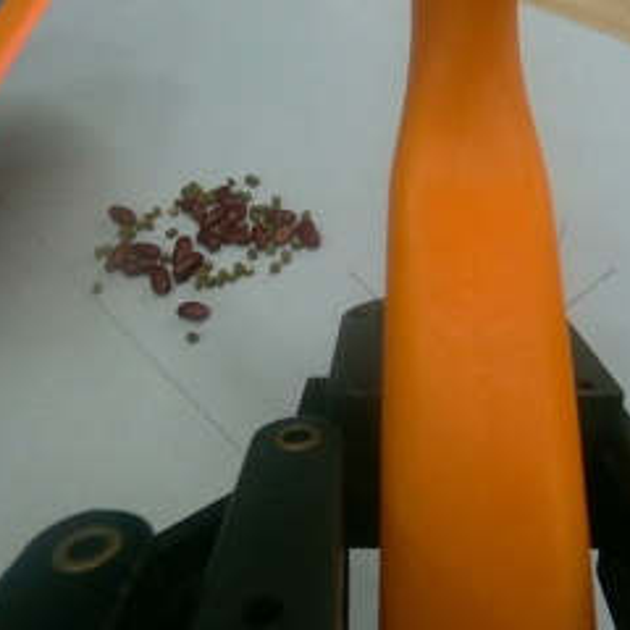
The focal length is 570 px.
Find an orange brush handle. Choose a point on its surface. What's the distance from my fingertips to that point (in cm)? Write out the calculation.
Where the fingertips would meet: at (443, 347), depth ≈ 11.2 cm
Orange brush handle: at (481, 510), depth ≈ 6.5 cm
Forward = object depth - fingertip depth = 6.5 - 11.2 = -4.7 cm
Right of the fingertips ≈ 0.1 cm
Down from the fingertips ≈ 1.6 cm
Straight-line distance = sqrt(forward^2 + right^2 + down^2) = sqrt((-4.7)^2 + 0.1^2 + 1.6^2) = 5.0 cm
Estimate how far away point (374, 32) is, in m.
0.346
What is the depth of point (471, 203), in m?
0.082
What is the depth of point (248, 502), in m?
0.062
